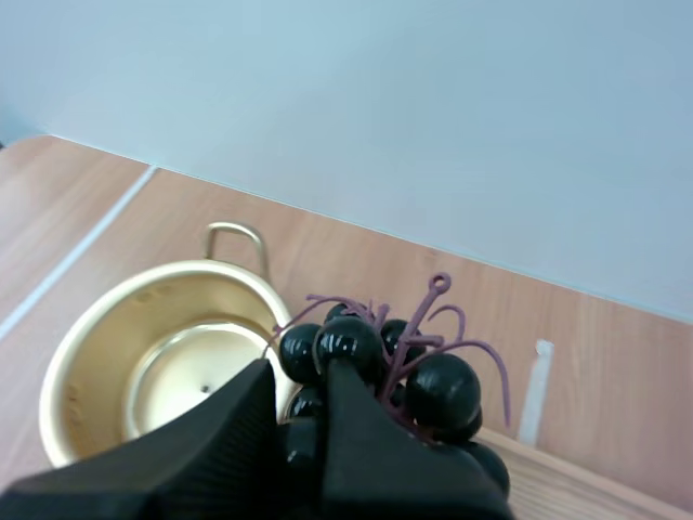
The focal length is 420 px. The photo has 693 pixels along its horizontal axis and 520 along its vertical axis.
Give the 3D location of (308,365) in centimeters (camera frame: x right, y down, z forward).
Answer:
(-1.3, 3.3, 13.4)

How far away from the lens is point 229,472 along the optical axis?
7.5 centimetres

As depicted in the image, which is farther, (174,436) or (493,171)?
(493,171)

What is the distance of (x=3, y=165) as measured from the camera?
51.2cm

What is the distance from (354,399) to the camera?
0.299 ft

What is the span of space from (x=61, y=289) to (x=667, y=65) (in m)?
0.489

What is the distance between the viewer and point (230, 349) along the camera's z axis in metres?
0.334

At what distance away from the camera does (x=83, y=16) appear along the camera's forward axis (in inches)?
13.41

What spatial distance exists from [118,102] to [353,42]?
0.940ft

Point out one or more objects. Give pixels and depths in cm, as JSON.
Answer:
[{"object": "pot", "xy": [164, 369], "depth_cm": 33.2}, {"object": "grapes", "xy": [374, 351], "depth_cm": 12.8}]

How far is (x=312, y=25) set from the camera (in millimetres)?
262

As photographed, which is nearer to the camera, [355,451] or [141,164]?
[355,451]

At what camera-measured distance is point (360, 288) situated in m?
0.377

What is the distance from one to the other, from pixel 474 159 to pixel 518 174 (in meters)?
0.031

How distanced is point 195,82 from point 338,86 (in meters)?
0.137

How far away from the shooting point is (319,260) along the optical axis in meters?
0.398

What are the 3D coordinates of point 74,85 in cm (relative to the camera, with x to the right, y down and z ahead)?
(-28.4, -18.5, 42.8)

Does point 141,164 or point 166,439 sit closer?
point 166,439
